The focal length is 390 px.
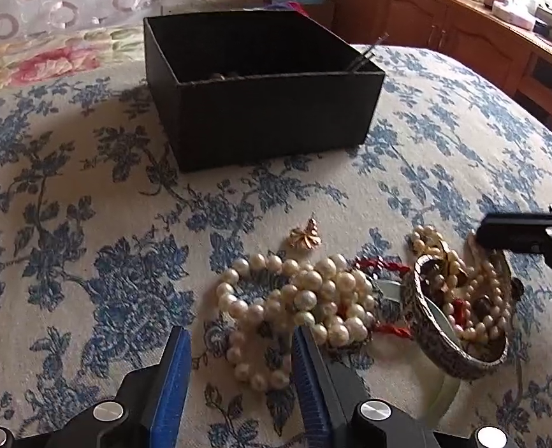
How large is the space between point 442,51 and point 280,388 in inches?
61.21

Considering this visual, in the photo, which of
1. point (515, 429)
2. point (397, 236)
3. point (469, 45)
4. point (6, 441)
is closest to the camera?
point (6, 441)

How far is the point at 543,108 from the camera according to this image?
3.441ft

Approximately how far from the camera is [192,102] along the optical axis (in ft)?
0.604

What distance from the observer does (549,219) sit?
0.588 ft

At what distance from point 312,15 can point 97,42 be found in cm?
109.9

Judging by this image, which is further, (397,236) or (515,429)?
(397,236)

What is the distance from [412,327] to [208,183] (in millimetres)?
131

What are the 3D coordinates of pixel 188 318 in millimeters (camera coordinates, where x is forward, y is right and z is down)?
(155, -36, 39)

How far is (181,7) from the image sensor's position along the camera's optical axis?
6.061 feet

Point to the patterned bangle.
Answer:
(446,341)

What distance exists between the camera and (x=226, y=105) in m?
0.194

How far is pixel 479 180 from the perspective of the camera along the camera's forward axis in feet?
0.841

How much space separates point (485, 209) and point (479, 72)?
128.1 cm

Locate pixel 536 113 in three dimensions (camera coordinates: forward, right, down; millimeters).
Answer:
(1111, 914, -390)

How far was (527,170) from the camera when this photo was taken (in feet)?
0.931

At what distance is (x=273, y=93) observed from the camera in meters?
0.200

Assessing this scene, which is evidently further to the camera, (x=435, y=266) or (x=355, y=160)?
(x=355, y=160)
